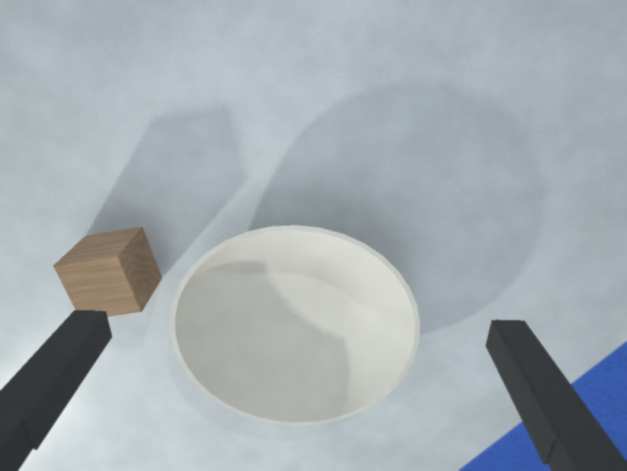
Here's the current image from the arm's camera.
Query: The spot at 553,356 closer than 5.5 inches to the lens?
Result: nope
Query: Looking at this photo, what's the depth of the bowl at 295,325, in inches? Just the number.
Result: 11.8
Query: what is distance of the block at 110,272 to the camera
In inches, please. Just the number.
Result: 9.5
